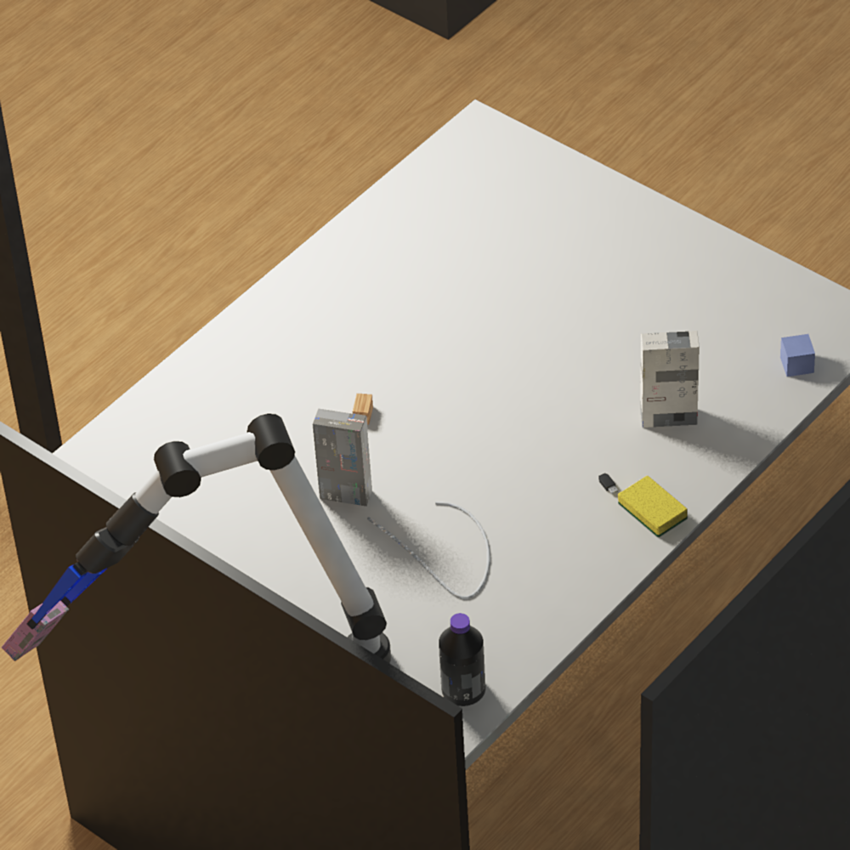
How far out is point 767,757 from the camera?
4840 millimetres

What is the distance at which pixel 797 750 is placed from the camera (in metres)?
4.93

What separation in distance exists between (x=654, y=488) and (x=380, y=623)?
22.06 inches

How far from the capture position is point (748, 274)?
5.60 meters

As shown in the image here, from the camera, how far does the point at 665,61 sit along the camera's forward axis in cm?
738.2

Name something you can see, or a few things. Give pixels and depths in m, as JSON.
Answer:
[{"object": "box", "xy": [342, 456], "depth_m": 5.190}, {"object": "USB stick", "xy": [608, 483], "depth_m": 5.263}]

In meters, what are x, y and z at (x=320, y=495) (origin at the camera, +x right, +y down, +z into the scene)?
(-0.171, 0.115, 5.274)

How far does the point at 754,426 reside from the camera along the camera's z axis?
535.1 centimetres

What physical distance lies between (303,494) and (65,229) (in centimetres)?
251.0

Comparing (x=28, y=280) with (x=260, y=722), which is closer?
(x=260, y=722)

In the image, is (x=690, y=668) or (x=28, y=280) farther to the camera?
(x=28, y=280)

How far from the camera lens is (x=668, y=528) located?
519.3cm

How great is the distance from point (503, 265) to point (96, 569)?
125.1cm

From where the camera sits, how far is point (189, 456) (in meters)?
4.63

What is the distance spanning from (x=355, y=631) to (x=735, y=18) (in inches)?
115.97

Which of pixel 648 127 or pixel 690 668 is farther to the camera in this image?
pixel 648 127

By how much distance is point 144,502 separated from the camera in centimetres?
465.4

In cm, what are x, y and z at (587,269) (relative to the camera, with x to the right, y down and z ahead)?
(28.2, -27.1, 562.3)
